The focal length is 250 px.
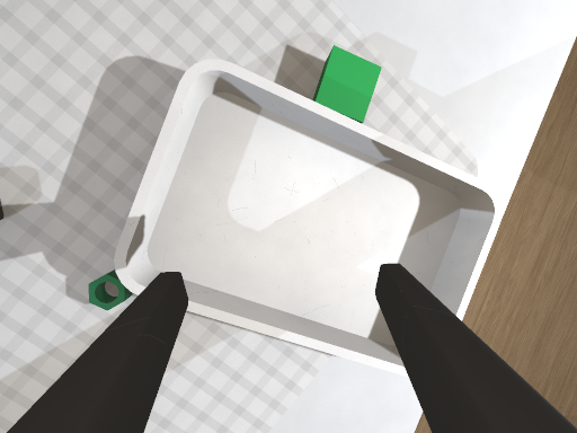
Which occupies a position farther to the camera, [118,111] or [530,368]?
[530,368]

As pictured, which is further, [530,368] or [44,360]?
[530,368]

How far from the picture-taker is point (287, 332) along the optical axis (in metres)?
0.14

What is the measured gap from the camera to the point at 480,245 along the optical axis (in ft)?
0.53

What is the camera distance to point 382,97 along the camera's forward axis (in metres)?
0.17

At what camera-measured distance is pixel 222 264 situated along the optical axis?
0.533 feet

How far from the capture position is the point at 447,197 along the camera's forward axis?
0.598 ft

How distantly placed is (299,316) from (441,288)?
0.10 m

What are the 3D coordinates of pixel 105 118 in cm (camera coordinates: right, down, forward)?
(-11.0, -5.9, 15.0)

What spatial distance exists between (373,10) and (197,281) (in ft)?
0.71

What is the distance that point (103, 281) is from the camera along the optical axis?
146mm

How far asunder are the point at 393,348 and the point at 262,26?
23.6 centimetres

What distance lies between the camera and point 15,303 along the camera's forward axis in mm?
149

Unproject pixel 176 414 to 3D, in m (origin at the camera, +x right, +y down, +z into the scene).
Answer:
(-0.075, 0.132, 0.167)

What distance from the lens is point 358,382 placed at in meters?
0.18

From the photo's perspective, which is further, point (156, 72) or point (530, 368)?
point (530, 368)

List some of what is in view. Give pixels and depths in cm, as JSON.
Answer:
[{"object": "nut", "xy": [101, 293], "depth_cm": 15.2}, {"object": "tray", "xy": [299, 215], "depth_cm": 16.8}, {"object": "block", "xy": [347, 84], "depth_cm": 15.2}]

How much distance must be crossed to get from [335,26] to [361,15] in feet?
0.07
